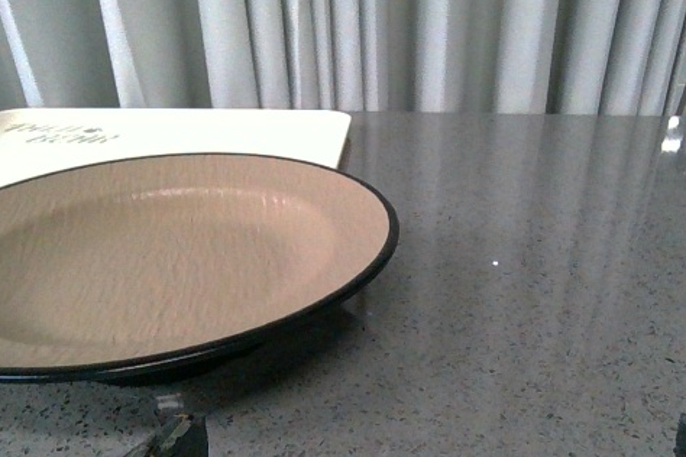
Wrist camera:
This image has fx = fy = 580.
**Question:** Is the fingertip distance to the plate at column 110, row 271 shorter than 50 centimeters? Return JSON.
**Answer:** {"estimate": true}

